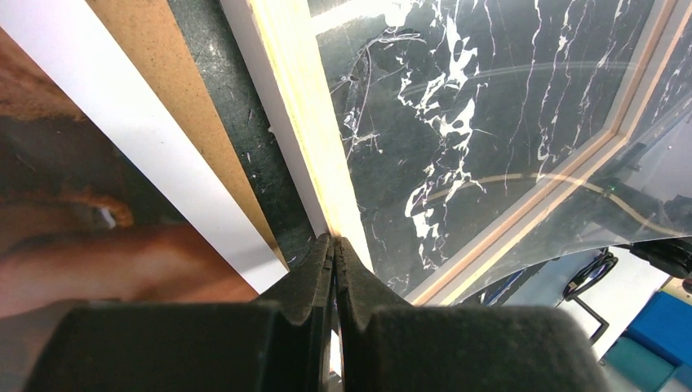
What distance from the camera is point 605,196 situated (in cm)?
45.9

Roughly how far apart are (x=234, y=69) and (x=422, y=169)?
0.119m

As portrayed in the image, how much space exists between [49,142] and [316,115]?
0.242ft

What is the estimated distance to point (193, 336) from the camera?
3.1 cm

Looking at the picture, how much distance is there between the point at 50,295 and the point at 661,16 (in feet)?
1.428

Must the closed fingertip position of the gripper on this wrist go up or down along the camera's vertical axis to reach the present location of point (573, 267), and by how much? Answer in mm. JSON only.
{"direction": "down", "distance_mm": 118}

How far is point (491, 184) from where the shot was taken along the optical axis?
0.847 ft

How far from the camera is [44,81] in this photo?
0.078 meters

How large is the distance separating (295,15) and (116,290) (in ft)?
0.342

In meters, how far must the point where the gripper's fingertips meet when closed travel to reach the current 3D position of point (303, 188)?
0.027

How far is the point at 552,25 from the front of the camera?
19.8 centimetres

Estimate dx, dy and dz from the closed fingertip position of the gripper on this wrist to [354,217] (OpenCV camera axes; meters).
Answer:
(0.009, -0.010, 0.008)

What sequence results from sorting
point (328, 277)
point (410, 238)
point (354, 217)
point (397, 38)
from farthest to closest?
point (410, 238) → point (354, 217) → point (397, 38) → point (328, 277)

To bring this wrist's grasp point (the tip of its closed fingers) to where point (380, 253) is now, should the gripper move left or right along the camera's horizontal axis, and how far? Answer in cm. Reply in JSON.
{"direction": "right", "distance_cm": 2.7}

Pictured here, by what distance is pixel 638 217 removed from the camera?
0.433m

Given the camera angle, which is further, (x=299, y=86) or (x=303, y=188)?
(x=303, y=188)

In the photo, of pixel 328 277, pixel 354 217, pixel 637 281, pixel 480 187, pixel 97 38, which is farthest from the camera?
pixel 637 281

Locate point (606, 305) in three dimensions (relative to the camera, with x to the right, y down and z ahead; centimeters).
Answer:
(172.4, 68.6, 224.7)

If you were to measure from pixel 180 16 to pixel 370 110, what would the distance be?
7.9 centimetres

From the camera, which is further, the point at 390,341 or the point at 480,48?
the point at 480,48

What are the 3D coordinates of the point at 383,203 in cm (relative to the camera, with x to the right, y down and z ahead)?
(2.4, 0.2, 18.9)

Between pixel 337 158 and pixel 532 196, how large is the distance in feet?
0.837

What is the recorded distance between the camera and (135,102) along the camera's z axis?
0.090 meters

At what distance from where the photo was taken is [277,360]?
38 millimetres

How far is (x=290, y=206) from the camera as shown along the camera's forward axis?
14.9cm

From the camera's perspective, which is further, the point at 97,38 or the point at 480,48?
the point at 480,48

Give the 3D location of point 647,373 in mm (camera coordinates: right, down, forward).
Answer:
(1793, 1013, 2032)
